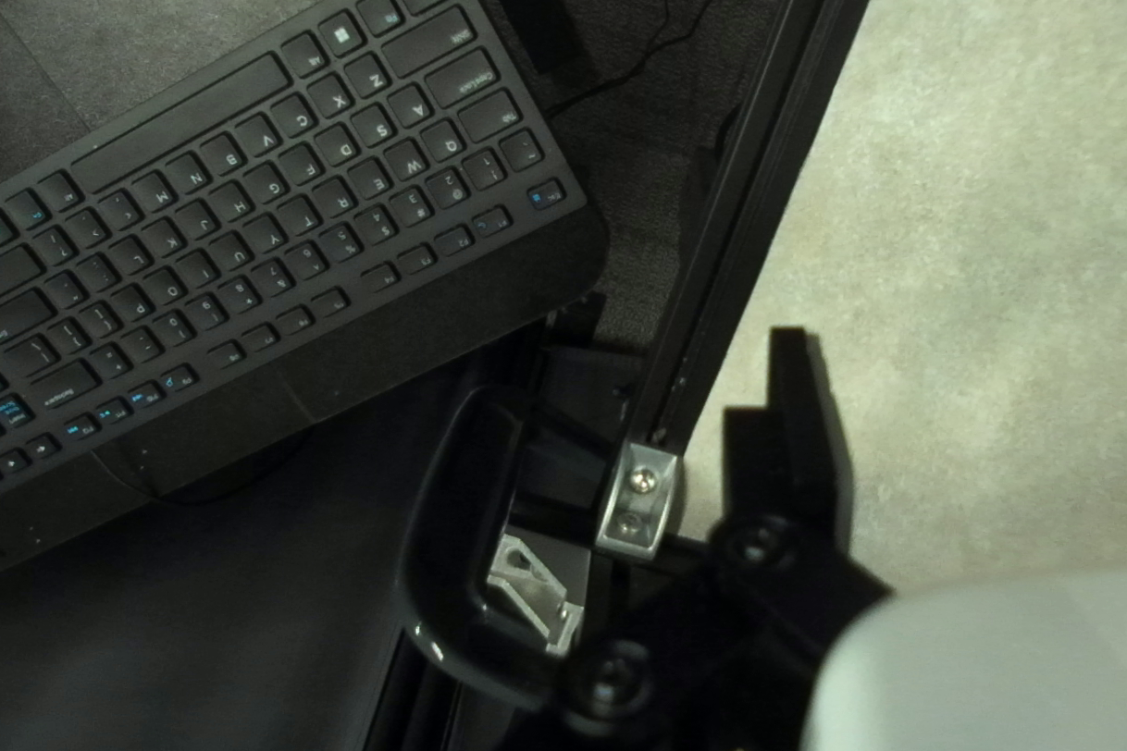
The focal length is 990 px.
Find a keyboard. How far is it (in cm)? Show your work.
Location: (347, 163)
Edges: (68, 147), (204, 394)
Apparent span = sqrt((204 - 68)**2 + (394 - 147)**2) = 282 px
Real span ~ 12.7 cm
Depth = focal length * real span / apparent span = 990 * 12.7 / 282 = 44.6 cm
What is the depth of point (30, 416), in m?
0.491
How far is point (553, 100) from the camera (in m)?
1.159
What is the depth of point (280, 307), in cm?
46.7
